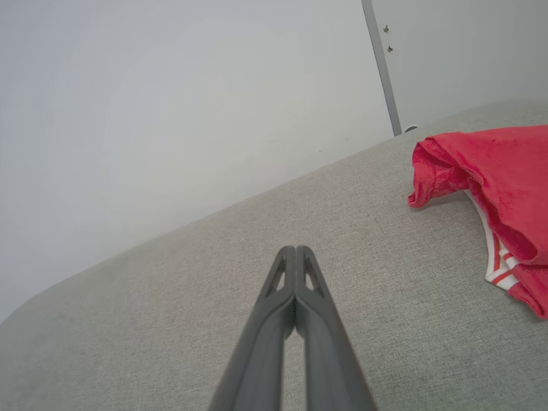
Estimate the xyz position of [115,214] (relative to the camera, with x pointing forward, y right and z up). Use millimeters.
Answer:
(668, -364, -22)

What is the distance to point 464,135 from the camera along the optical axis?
0.761 ft

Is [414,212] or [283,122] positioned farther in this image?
[283,122]

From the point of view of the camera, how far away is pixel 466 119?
380mm

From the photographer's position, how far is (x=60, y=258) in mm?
698

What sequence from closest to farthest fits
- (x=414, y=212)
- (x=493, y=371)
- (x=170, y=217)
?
(x=493, y=371) < (x=414, y=212) < (x=170, y=217)

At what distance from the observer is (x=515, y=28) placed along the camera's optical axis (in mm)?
578

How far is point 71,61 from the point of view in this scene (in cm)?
51.4

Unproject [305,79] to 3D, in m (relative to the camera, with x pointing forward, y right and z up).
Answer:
(0.558, 0.064, 0.252)

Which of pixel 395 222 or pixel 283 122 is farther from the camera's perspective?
pixel 283 122

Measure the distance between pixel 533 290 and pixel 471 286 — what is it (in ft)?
0.114

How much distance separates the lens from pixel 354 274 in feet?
0.779

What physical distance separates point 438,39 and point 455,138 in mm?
526

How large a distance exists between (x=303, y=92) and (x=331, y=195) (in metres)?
0.309

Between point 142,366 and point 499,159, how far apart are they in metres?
0.363

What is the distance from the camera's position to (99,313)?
382 millimetres

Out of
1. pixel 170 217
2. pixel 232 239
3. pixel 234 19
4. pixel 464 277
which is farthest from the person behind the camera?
pixel 170 217

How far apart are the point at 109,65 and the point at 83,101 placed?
9.0cm

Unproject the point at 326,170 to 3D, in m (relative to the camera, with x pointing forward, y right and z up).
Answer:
(0.413, 0.078, 0.051)

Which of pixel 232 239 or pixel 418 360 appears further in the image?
pixel 232 239

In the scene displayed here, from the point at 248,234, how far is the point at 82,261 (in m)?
0.567

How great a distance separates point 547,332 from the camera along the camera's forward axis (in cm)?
14.7

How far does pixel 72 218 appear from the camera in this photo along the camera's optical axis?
0.659 meters
